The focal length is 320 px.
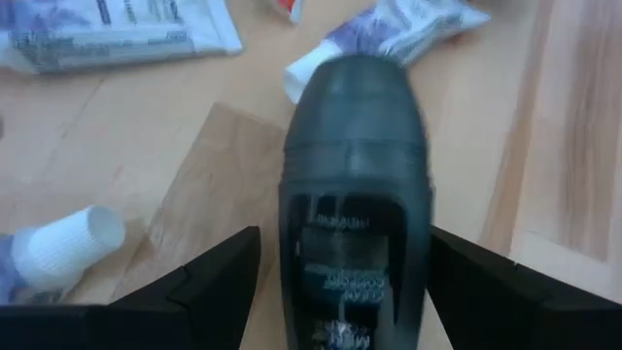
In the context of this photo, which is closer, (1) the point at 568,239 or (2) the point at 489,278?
(2) the point at 489,278

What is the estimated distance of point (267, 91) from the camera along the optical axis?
0.431 feet

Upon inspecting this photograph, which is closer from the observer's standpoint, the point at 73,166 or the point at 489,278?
the point at 489,278

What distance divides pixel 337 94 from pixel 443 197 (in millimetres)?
71

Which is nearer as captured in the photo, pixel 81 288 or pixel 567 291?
pixel 567 291

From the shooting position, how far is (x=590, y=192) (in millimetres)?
140

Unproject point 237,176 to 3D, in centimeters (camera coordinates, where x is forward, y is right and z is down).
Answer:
(12.1, -2.9, -0.1)

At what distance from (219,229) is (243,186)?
0.72 inches

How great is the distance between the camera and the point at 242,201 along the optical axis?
0.118m

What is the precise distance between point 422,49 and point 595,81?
0.097m

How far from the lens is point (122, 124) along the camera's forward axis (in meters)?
0.120

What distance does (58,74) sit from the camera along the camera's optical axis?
12.1 cm

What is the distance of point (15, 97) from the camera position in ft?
0.382

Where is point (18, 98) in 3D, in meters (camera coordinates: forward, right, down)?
(0.117, -0.110, -0.030)

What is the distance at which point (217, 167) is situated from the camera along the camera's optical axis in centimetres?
12.0

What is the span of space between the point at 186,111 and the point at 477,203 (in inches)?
4.93

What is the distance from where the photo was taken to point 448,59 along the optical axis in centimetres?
14.8
